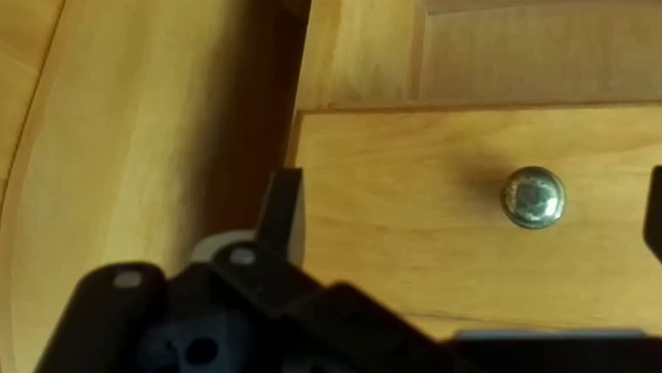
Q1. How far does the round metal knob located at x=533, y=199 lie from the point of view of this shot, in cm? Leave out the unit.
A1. 21.6

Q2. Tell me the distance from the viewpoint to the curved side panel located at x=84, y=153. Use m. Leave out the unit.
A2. 0.297

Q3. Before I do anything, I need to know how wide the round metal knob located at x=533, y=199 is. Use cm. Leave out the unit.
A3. 2.1

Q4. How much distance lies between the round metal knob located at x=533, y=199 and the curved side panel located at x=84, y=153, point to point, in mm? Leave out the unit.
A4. 203

